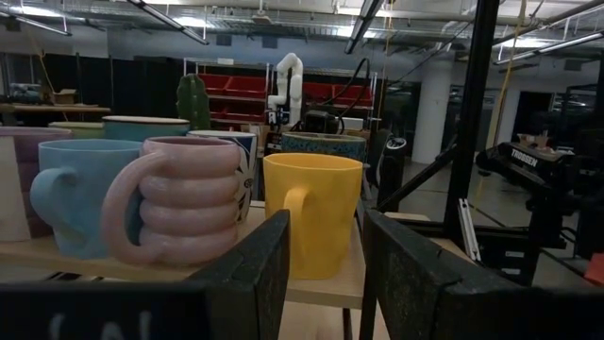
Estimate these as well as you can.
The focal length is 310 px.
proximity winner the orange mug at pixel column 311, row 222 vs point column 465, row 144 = the orange mug at pixel column 311, row 222
